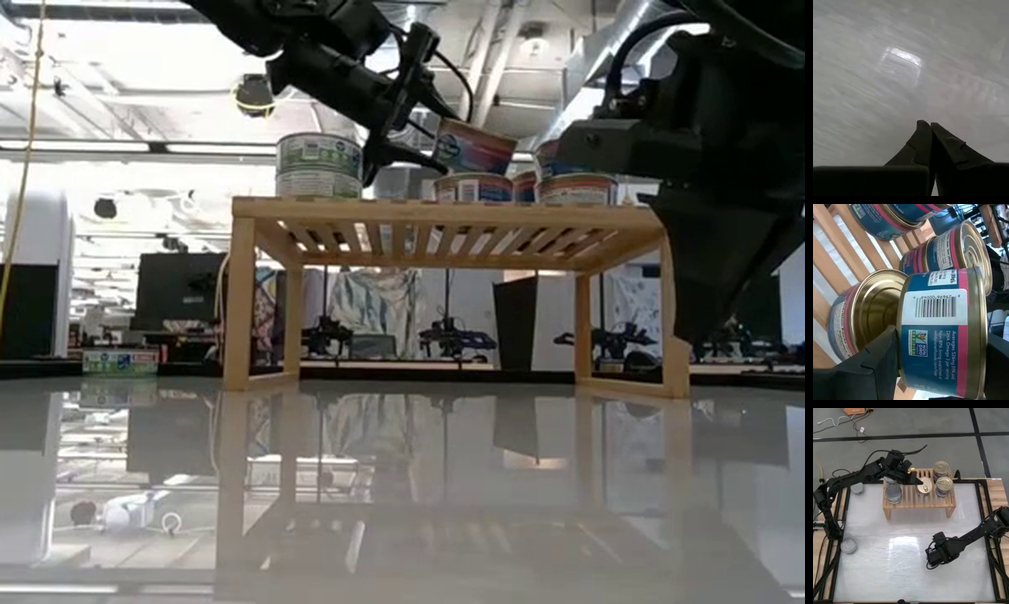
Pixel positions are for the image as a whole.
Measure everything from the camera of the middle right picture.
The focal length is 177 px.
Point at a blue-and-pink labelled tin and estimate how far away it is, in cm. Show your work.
Pixel: (940, 313)
Opposite edges: (898, 337), (987, 333)
Span in pixels = sqrt((987 - 898)^2 + (337 - 333)^2) = 89 px
True span ≈ 4.3 cm
Depth = focal length * true span / span in pixels = 177 * 4.3 / 89 = 8.6 cm
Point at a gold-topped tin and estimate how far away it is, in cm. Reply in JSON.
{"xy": [872, 305], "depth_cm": 12.8}
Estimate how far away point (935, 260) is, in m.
0.19
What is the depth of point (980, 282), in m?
0.09
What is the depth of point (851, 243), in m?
0.18
